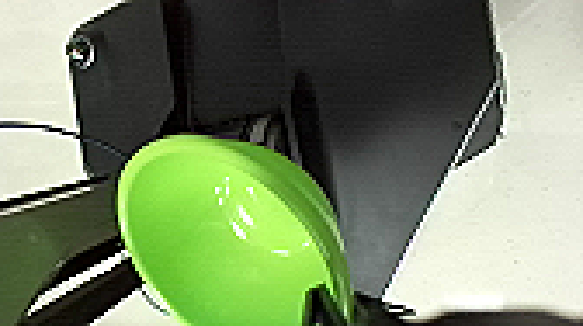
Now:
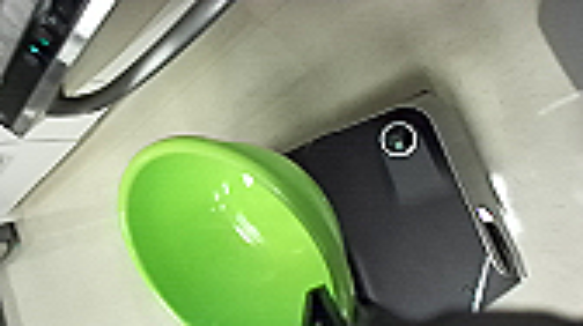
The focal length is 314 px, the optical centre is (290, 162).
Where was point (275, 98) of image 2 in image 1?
out of view
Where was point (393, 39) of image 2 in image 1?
out of view
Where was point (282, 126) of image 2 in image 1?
out of view
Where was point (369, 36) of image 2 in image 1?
out of view
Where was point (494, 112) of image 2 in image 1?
out of view
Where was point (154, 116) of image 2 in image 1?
out of view
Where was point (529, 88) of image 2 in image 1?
out of view
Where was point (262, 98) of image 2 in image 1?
out of view
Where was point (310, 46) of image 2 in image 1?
out of view
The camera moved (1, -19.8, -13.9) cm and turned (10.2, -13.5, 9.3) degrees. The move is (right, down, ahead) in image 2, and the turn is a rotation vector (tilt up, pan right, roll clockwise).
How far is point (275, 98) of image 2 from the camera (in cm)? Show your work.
Match in image 1: out of view, so can't triangulate
Depth ≈ 93.5 cm
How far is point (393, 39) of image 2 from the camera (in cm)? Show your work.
Match in image 1: out of view, so can't triangulate
Depth ≈ 75.0 cm
